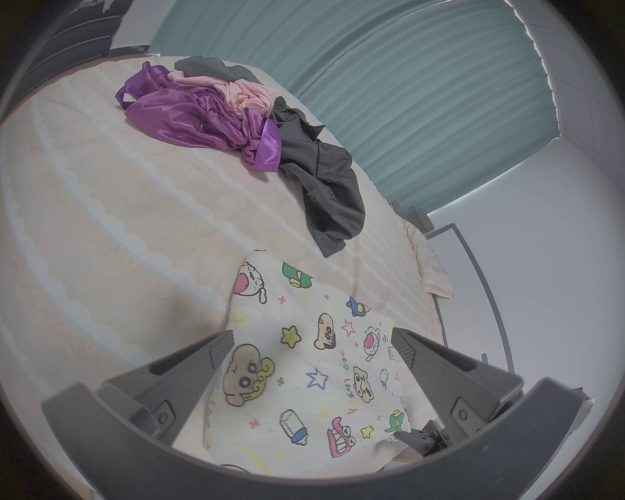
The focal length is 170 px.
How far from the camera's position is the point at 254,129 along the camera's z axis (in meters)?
0.21

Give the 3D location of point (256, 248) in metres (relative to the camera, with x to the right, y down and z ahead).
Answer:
(-0.071, -0.003, 0.206)

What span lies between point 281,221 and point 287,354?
0.19 m

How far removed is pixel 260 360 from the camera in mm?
117

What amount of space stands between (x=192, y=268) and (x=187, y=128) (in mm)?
193

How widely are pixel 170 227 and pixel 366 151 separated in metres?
1.53

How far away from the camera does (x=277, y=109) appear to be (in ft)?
0.84

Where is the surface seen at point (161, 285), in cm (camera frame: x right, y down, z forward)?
(-12.9, 3.0, 11.3)

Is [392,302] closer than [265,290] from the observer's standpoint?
No

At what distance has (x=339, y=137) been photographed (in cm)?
122.2

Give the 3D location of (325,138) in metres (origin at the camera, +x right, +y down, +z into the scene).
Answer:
(0.066, -0.576, 0.771)

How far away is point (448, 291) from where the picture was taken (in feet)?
3.41

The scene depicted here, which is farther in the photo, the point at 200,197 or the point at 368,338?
the point at 368,338

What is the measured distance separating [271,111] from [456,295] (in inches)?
60.83

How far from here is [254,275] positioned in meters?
0.17

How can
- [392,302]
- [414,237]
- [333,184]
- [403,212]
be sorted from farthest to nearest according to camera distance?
1. [403,212]
2. [414,237]
3. [392,302]
4. [333,184]

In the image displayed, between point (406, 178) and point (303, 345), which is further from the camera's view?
point (406, 178)

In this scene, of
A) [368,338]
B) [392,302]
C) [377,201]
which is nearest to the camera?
[368,338]

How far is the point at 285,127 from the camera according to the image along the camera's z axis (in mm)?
246

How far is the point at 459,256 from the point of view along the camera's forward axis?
1.16 meters

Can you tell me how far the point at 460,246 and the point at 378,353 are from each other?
5.082ft

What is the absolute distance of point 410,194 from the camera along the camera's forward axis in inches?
61.72

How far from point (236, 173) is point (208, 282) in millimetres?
175
